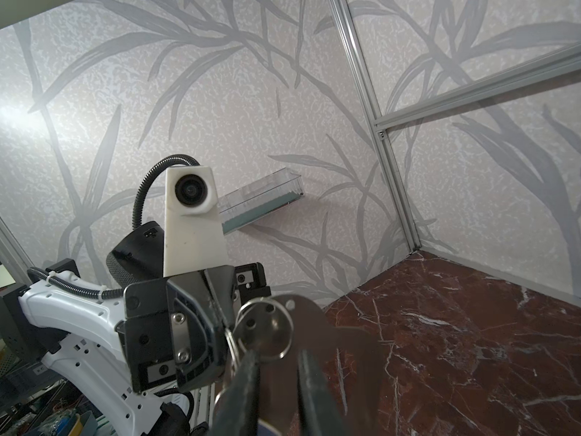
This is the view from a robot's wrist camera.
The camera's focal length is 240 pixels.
The distance between the lens and the spot at pixel (285, 92) is 704 mm.
The camera's distance to the spot at pixel (137, 343) comes out to 156 mm.
The distance separating the spot at pixel (427, 63) and the spot at pixel (285, 92) is roughly 345 mm.
From the viewpoint of this photo, the spot at pixel (427, 63) is 559 mm away.
The spot at pixel (566, 181) has a depth from the camera of 440 mm.
A straight line from the spot at pixel (544, 186) to the spot at pixel (137, 343) would be 650 mm long.
